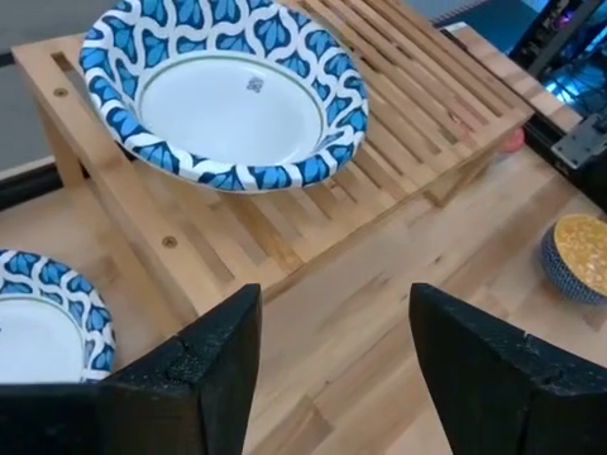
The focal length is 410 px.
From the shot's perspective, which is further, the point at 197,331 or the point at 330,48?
the point at 330,48

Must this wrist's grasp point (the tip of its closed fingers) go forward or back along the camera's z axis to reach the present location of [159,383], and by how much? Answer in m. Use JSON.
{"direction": "back", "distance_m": 0.052}

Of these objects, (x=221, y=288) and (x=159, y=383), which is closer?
(x=159, y=383)

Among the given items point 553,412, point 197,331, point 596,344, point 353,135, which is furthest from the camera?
point 596,344

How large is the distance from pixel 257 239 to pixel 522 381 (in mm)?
211

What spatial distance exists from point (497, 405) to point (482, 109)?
39.8 cm

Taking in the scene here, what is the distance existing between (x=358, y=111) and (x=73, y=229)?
30.6cm

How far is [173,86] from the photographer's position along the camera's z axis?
0.288 m

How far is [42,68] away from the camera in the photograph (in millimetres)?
288

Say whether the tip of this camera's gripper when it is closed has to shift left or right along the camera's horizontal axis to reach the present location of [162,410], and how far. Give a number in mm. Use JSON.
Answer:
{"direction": "left", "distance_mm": 25}

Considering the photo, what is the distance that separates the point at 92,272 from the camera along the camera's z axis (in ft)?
1.275

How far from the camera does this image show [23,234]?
0.389 m

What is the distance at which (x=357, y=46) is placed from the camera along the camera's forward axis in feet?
1.347

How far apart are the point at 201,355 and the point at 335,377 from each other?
0.364m

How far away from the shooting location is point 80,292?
0.334 meters

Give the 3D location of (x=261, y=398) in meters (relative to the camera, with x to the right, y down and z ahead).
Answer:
(-0.039, 0.158, 0.375)

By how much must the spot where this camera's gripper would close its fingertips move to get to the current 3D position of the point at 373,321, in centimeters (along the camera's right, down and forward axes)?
(6.7, 8.3, 33.8)

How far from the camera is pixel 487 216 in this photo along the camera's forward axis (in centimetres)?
58.1

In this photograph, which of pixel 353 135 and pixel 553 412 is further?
pixel 353 135

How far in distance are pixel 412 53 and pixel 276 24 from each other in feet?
0.570

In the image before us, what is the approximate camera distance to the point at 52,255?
1.266 feet

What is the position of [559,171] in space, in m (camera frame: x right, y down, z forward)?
(0.426, -0.094, 0.682)

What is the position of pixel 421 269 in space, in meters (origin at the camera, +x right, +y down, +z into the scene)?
(0.144, 0.052, 0.502)

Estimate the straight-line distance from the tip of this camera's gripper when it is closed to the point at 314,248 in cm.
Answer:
16.2

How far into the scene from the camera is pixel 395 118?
1.197 feet

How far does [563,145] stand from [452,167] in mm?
462

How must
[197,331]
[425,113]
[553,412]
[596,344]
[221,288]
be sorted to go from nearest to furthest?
[553,412] → [197,331] → [221,288] → [425,113] → [596,344]
